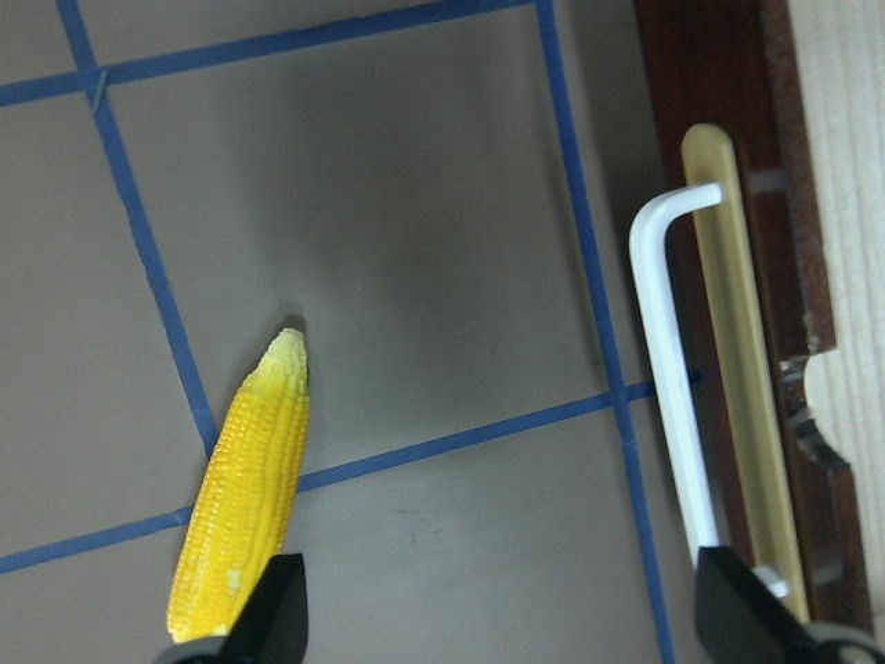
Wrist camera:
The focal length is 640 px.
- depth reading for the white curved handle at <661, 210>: 26.1 centimetres
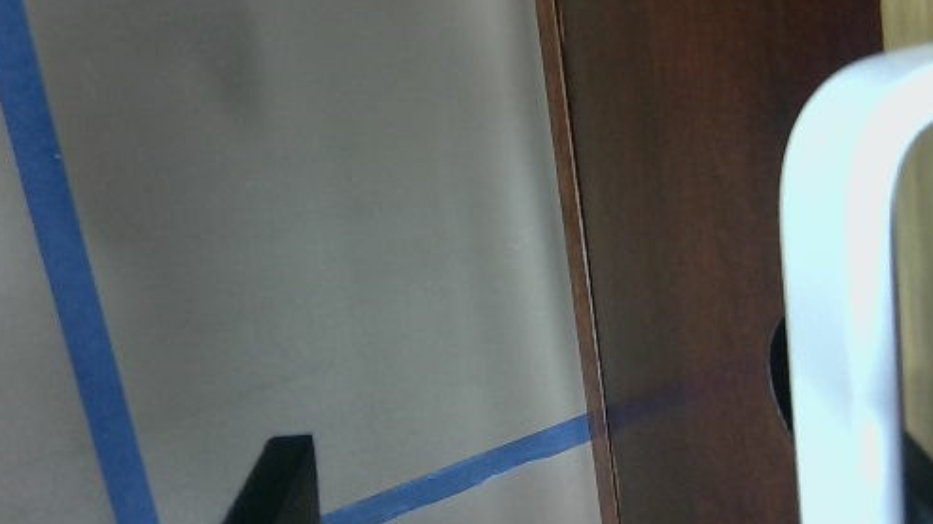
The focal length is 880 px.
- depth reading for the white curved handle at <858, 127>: 11.5 centimetres
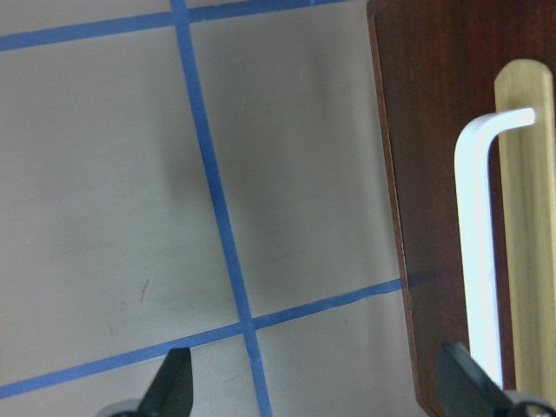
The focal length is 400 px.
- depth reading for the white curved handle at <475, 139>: 16.9 centimetres
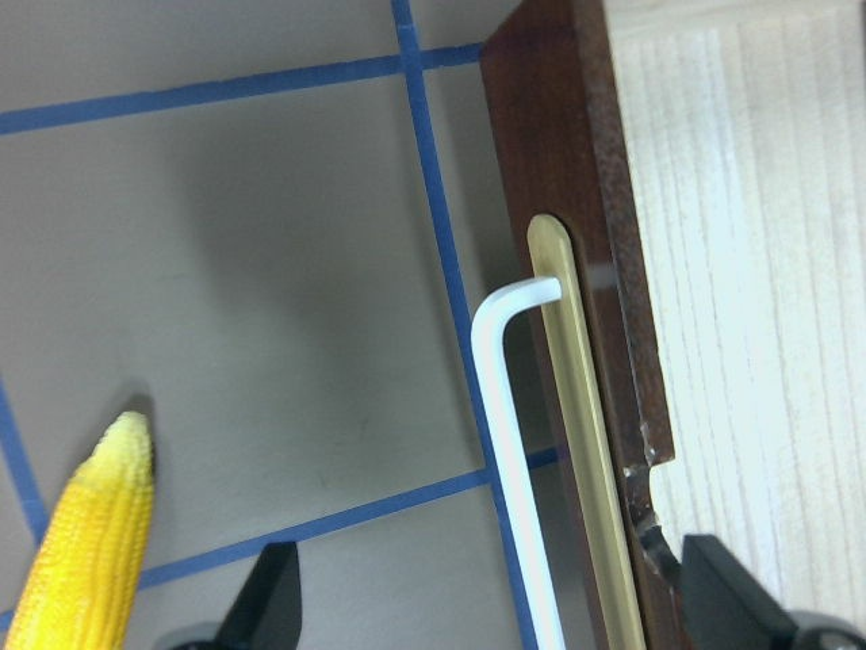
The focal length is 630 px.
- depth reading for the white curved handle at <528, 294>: 22.9 centimetres
